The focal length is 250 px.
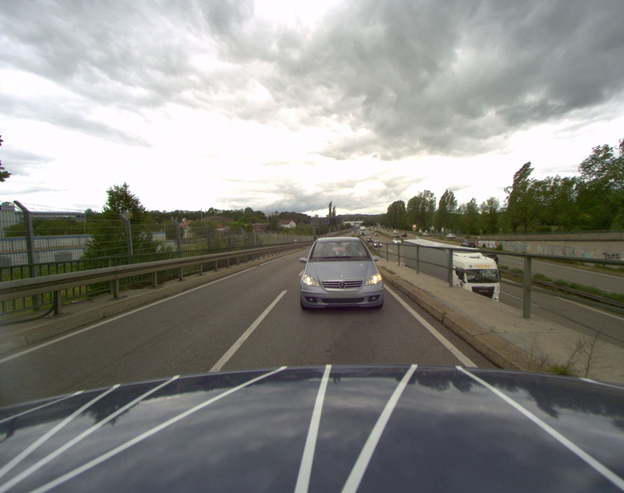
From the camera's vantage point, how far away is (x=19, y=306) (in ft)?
15.1

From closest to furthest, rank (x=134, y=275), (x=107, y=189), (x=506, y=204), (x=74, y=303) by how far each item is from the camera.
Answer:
(x=74, y=303) → (x=134, y=275) → (x=107, y=189) → (x=506, y=204)

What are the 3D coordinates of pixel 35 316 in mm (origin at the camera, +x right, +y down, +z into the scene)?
(-5725, 1449, 5739)

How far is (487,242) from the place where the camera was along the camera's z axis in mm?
55580

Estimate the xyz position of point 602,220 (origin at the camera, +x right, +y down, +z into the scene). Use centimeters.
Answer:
(5662, -509, 4539)

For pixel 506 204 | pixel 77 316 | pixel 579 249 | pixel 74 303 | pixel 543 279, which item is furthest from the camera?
pixel 506 204

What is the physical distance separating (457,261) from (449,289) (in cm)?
1447

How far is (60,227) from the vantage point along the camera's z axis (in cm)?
625

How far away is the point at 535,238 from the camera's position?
40.8 m

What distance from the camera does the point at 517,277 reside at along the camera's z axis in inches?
1013

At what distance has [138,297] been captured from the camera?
739 centimetres

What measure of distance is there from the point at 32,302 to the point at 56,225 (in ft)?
7.40

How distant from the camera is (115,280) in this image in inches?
256

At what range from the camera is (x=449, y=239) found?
7601 cm

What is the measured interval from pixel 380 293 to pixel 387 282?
3.76 metres

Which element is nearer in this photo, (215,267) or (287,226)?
(215,267)

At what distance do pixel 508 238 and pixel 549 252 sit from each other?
10.2 metres

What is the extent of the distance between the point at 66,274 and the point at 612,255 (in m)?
48.2

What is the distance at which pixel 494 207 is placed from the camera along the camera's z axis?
73.9m

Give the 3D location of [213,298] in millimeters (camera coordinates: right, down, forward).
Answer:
(-2806, 1481, 7596)

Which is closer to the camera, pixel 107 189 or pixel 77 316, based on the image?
pixel 77 316

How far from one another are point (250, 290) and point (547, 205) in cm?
7202

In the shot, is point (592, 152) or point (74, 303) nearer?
point (74, 303)
